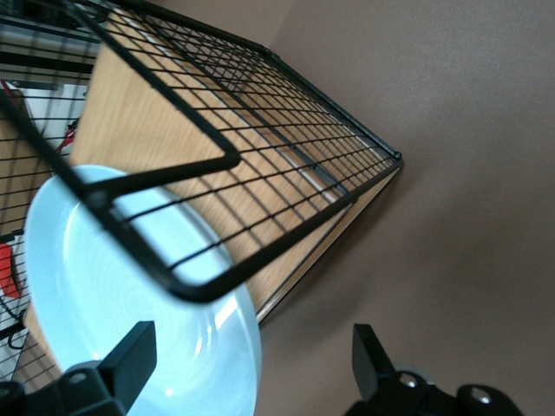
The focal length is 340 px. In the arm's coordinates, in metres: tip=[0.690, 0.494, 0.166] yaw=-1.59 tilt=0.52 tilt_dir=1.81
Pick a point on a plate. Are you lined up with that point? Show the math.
Plate: at (91, 292)
Where the gripper would land: (257, 331)
Offset right in the picture ~ -0.135 m
Offset up in the picture ~ -0.012 m (measured in the arm's xy plane; from this camera angle, the point appears above the landing spot)
Picture right, in the arm's axes = (cos(yaw), sin(yaw)) = (cos(-1.59), sin(-1.59)) = (-0.019, -1.000)
Picture up, in the arm's axes = (-sin(yaw), cos(yaw)) = (1.000, -0.019)
Move = offset right * picture right + offset up * picture up = -0.135 * (-0.019, -1.000) + (-0.012) * (1.000, -0.019) = (-0.009, 0.135) m
Goal = tip + move = (0.690, 0.494) + (-0.009, 0.135) = (0.681, 0.629) m
Distance to move = sqrt((-0.009)**2 + 0.135**2) = 0.135 m
Lined up (within 0.02 m)? 0.135 >= 0.02, so no
